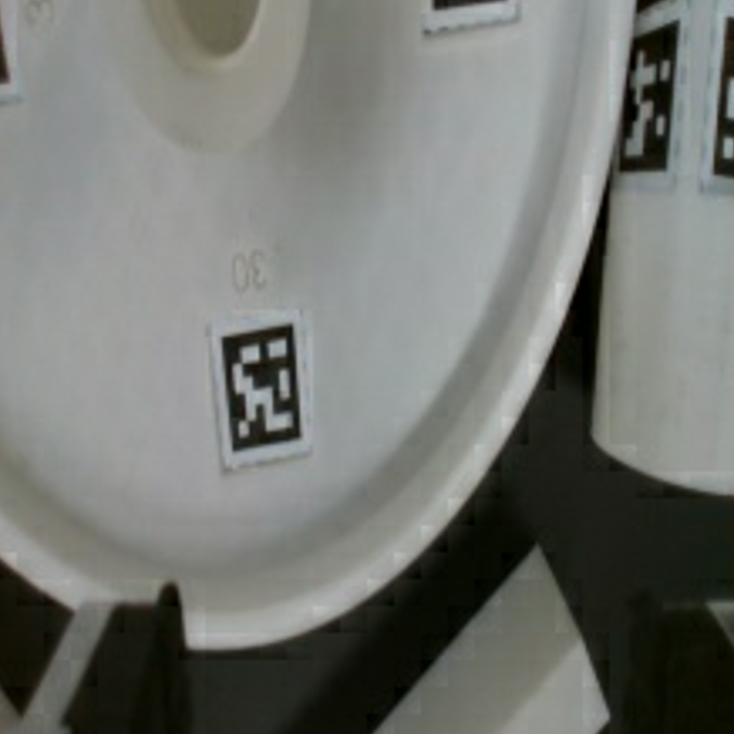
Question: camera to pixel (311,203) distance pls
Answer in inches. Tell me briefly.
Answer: Around 5.6 inches.

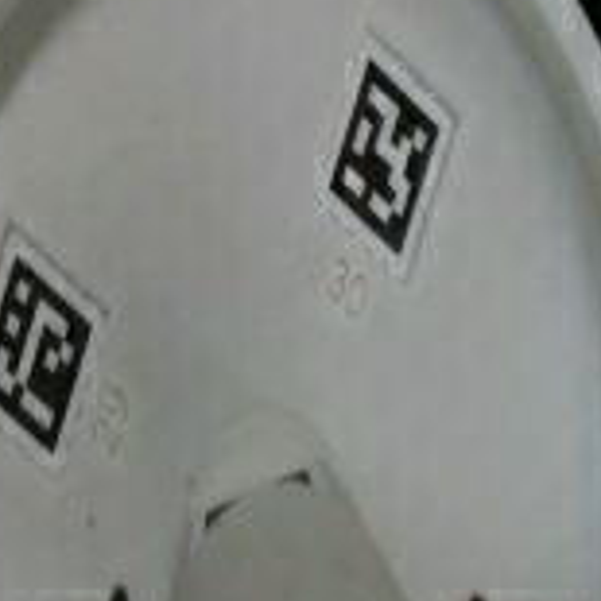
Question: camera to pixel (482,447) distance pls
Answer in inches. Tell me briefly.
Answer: Around 6.4 inches.

